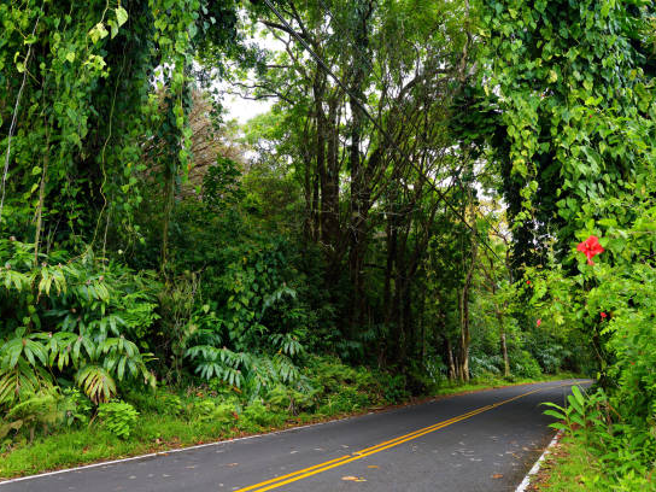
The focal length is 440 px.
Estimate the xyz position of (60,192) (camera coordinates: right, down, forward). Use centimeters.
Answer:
(-417, -84, 695)

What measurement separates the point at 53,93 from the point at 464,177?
25.4ft

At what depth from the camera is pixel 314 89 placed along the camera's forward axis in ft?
39.9

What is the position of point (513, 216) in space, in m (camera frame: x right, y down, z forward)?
(4.43, -0.71, 10.29)

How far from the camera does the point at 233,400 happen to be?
26.6 feet

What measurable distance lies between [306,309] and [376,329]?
110 inches

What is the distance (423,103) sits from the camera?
12.0 meters

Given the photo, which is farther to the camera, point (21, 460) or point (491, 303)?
point (491, 303)

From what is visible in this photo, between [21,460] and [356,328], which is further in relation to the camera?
[356,328]

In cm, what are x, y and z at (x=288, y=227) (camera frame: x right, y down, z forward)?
(-118, -57, 1330)

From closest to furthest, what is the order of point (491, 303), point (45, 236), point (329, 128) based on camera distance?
point (45, 236) < point (329, 128) < point (491, 303)

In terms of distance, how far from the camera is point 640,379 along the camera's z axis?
3666 millimetres

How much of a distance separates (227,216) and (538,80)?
7433 millimetres

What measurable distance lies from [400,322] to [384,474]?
351 inches

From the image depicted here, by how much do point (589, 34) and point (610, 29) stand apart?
1.52ft

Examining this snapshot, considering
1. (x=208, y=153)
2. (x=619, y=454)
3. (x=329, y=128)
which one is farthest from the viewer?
(x=208, y=153)

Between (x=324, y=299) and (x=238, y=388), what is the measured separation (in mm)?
4464

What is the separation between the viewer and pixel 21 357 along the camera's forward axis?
5.87m

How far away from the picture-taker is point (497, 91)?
20.0 feet

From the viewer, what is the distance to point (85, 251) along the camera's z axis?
277 inches

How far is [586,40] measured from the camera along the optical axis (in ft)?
19.5

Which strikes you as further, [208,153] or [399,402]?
[208,153]

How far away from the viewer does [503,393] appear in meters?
18.0
